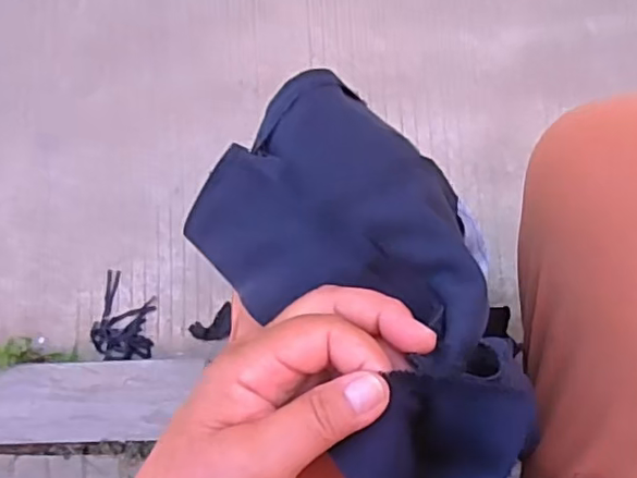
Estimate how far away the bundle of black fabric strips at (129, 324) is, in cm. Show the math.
Endpoints: (119, 270), (119, 360)
Physical size ≈ 13.4 cm
Size in pixels = 360 - 270 = 90 px
Focal length ≈ 650 px
Distance = focal length · physical size / size in pixels = 650 · 13.4 / 90 = 96.8 cm
